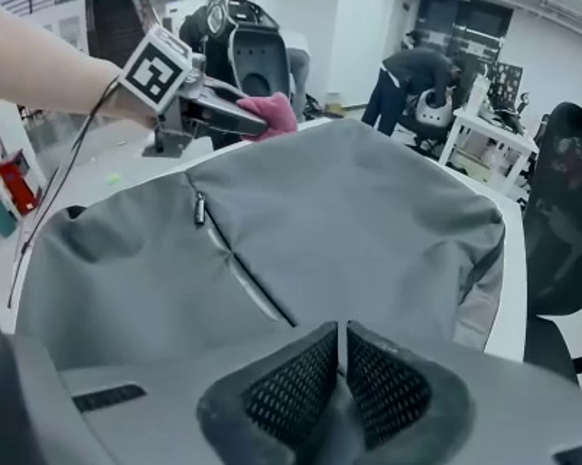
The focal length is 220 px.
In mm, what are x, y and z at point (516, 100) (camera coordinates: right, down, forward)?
(1265, -778, 707)

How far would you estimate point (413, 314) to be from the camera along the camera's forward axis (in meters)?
0.135

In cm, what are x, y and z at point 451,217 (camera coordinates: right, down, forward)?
(16.8, -1.5, 19.0)

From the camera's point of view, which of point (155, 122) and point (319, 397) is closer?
point (319, 397)

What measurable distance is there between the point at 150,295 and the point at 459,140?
2.838 meters

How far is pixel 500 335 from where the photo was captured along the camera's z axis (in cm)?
15.9

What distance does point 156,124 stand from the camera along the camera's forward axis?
25.7 cm

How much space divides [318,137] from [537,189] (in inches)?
17.34

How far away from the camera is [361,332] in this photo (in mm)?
89

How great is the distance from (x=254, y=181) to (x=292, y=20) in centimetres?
364.6

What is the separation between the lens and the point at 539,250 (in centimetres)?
29.7

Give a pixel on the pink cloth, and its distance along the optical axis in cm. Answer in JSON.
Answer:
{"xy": [272, 110], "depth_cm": 27.9}

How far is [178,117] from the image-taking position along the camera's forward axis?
0.825 ft

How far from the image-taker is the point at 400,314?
138 mm

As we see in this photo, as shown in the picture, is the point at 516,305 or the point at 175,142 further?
the point at 175,142

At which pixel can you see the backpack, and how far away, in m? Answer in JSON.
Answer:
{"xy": [315, 234], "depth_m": 0.196}

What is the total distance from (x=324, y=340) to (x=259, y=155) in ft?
0.680

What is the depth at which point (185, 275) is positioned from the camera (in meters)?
0.166

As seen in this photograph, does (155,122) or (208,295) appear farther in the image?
(155,122)
